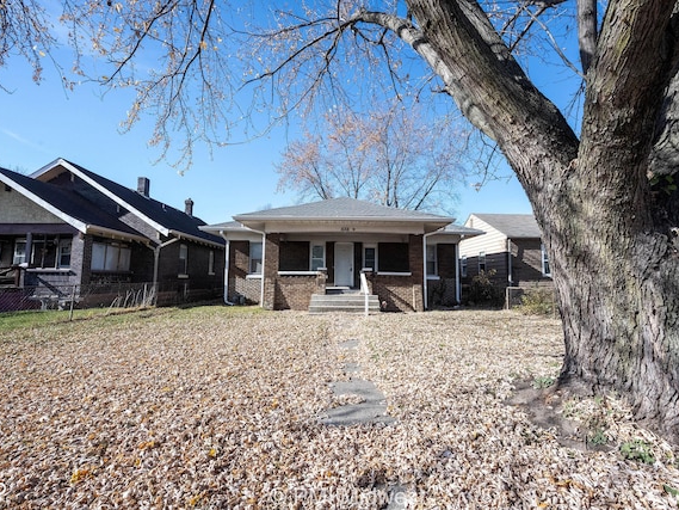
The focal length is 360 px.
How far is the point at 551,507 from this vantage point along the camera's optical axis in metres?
2.07

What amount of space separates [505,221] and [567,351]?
18221 mm

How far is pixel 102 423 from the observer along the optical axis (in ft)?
10.9

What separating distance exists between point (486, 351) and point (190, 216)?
2368cm

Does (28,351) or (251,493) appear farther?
(28,351)

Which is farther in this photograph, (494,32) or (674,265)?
(494,32)

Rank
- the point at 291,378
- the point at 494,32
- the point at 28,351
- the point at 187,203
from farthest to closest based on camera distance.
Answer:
the point at 187,203, the point at 28,351, the point at 291,378, the point at 494,32

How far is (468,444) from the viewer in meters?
2.73

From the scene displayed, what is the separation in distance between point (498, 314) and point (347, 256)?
6.57 meters

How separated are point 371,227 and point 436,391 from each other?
9.27 metres

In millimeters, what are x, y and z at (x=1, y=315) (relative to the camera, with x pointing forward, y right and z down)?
(10918, -10148, 1838)

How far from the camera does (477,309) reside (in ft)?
43.1

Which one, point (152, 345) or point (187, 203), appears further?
point (187, 203)

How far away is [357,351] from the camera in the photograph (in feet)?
20.6

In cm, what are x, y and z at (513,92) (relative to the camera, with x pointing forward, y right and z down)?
(293, 145, -135)

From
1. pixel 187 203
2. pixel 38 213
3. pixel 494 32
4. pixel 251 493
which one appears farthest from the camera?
pixel 187 203

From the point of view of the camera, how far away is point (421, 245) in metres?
12.9

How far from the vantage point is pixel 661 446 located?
2.52m

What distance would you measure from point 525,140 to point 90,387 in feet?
18.0

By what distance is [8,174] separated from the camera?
45.6 feet

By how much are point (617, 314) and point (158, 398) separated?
4516 millimetres

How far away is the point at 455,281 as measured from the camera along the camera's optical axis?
50.5 feet

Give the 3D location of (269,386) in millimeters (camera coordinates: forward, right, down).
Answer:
(4320, -849, 1592)
